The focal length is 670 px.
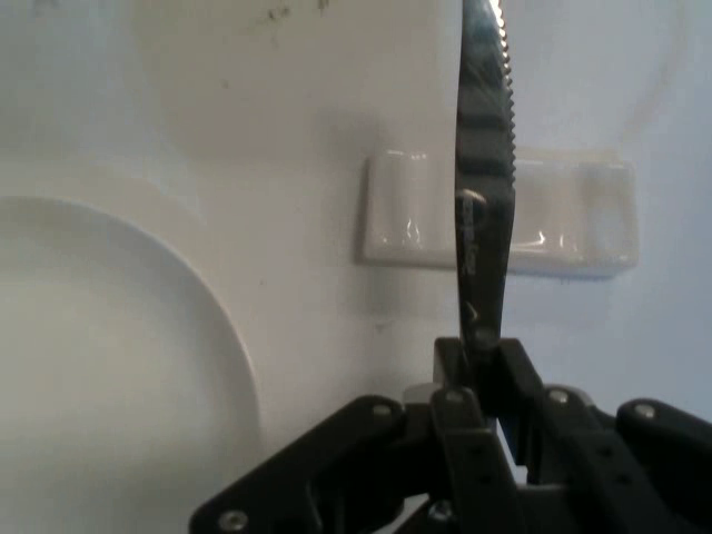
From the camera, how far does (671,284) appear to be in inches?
10.75

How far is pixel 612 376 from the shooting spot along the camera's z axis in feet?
0.883

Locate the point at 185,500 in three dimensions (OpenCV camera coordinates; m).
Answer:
(-0.065, 0.089, 0.257)

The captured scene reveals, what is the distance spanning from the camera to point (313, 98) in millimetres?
279

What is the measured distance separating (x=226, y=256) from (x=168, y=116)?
0.063 meters

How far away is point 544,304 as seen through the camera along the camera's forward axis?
272mm

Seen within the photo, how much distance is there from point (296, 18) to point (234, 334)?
134 mm

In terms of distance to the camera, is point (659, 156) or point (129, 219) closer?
point (129, 219)

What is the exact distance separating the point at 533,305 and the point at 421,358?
5.0 cm

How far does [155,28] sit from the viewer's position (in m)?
0.281

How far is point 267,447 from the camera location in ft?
0.867

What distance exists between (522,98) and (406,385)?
0.127m

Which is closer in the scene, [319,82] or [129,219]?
[129,219]

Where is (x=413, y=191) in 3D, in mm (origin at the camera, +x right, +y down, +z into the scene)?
(22, -29, 261)

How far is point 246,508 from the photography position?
0.341 feet

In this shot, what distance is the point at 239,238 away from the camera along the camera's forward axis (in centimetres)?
27.3

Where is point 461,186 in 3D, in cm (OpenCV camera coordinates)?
(2.7, -2.1, 17.3)

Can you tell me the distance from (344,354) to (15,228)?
0.445 feet

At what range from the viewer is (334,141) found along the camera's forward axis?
10.91 inches

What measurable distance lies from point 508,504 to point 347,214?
0.188 meters
